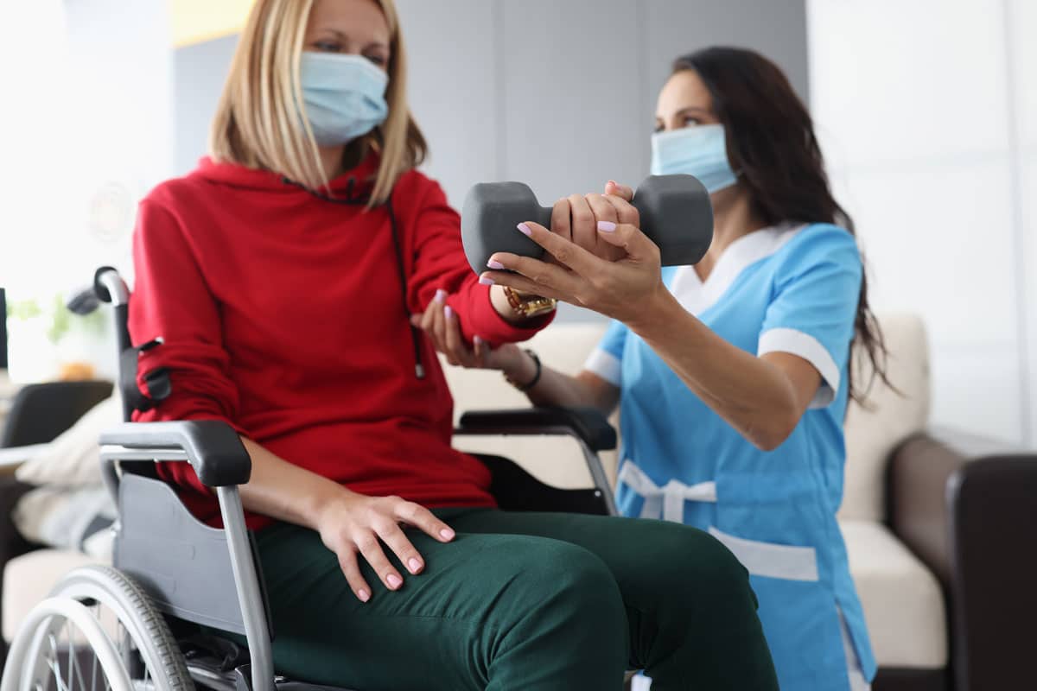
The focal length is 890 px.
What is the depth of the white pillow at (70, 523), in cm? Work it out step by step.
Opposite edges: (13, 517), (116, 517)
Actual size ~ 21.0 cm
Apparent size = 116 - 13 = 103 px
Distance from the camera = focal length * actual size / apparent size = 890 * 21.0 / 103 = 181.5 cm
